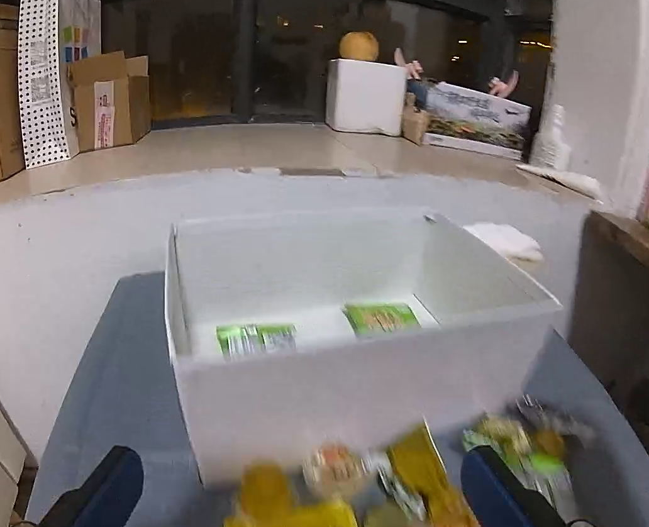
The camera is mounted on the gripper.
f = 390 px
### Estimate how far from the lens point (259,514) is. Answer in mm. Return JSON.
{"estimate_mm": 208}

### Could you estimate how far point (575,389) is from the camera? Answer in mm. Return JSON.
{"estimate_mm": 351}

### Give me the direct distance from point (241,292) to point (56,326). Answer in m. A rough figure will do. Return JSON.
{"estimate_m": 0.39}

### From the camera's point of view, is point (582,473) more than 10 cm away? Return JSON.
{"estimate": true}

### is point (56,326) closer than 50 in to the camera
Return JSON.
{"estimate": true}

